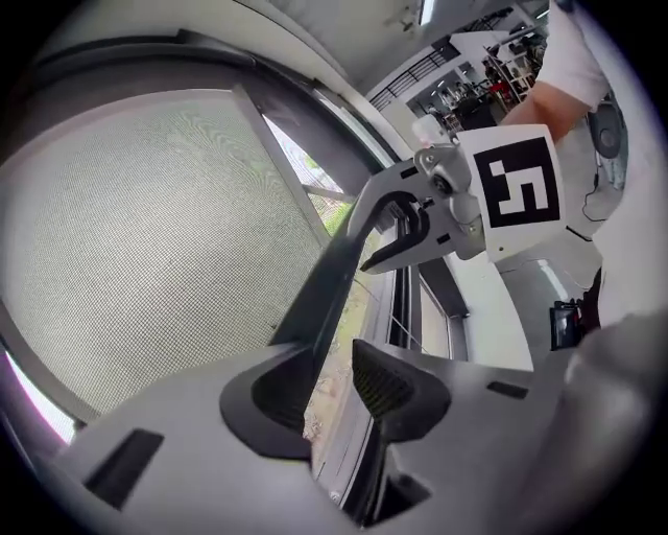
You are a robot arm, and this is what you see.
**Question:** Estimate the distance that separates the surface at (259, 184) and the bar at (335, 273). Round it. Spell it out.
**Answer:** Seventeen inches.

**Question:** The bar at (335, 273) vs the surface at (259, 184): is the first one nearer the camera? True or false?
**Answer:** True.

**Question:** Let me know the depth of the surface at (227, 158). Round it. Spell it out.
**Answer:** Thirteen inches.

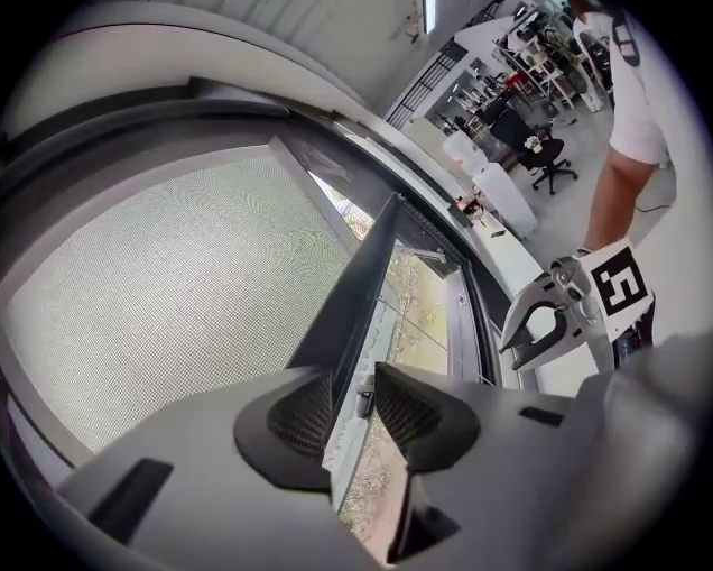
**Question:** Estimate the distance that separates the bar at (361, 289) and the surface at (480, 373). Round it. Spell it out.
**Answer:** Twelve inches.

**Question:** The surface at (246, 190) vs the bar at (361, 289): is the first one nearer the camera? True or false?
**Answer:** False.

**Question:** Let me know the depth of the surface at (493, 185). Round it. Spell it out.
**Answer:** Fifty-one inches.

